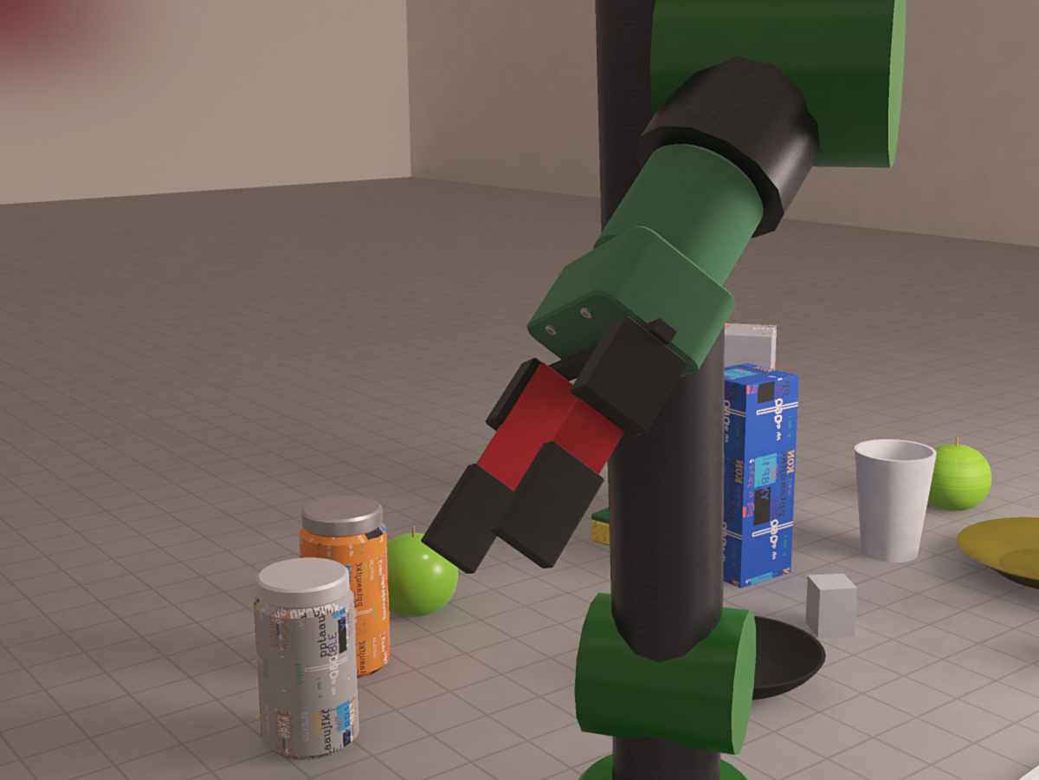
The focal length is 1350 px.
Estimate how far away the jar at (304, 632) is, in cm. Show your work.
True size ~ 14.3 cm
Opposite edges: (301, 558), (310, 758)
Size in pixels = sqrt((310 - 301)**2 + (758 - 558)**2) = 200 px
Depth = focal length * true size / size in pixels = 1350 * 14.3 / 200 = 96.5 cm
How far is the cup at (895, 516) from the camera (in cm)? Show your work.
True size ~ 12.7 cm
Opposite edges: (895, 439), (895, 562)
Size in pixels = 562 - 439 = 123 px
Depth = focal length * true size / size in pixels = 1350 * 12.7 / 123 = 139.4 cm
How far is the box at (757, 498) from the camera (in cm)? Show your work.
True size ~ 20.7 cm
Opposite edges: (754, 583), (762, 366)
Size in pixels = sqrt((762 - 754)**2 + (583 - 366)**2) = 217 px
Depth = focal length * true size / size in pixels = 1350 * 20.7 / 217 = 128.8 cm
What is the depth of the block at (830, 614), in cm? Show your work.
True size ~ 5.5 cm
Opposite edges: (830, 637), (832, 573)
Size in pixels = sqrt((832 - 830)**2 + (637 - 573)**2) = 64 px
Depth = focal length * true size / size in pixels = 1350 * 5.5 / 64 = 116.0 cm
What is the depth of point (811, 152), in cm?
55.6
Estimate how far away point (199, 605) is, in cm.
126.0
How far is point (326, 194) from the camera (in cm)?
521.7
